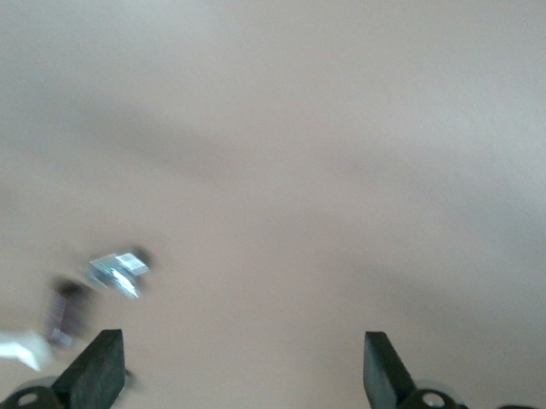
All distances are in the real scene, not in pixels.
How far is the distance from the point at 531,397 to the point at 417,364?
121 mm

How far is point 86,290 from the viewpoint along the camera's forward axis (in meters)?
0.411

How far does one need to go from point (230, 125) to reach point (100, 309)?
0.771ft

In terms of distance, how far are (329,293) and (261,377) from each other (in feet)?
0.399

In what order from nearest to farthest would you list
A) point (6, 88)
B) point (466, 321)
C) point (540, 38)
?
1. point (540, 38)
2. point (6, 88)
3. point (466, 321)

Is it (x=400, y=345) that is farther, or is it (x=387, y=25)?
(x=400, y=345)

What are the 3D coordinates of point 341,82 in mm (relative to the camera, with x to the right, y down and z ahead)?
(57, -101, 338)

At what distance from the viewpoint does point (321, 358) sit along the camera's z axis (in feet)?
1.361

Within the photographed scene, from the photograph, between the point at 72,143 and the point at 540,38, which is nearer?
the point at 540,38

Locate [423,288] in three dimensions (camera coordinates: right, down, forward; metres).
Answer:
(0.142, 0.079, 0.385)

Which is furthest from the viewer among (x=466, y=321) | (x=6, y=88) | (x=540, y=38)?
(x=466, y=321)

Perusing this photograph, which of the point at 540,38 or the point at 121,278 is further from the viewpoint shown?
the point at 121,278

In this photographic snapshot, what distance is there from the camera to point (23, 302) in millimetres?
423

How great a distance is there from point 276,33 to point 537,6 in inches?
7.95

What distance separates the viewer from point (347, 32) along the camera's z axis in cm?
32.6

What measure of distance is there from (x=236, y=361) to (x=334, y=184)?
21.2 cm

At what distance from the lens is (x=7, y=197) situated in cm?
39.0

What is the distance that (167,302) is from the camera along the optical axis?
409 millimetres

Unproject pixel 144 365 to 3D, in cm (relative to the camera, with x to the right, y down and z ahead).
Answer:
(-13.7, 17.2, 43.3)

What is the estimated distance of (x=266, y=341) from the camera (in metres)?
0.414

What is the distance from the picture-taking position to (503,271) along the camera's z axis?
14.74 inches

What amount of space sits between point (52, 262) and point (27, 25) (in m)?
0.221

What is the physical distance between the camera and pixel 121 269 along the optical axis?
386 mm
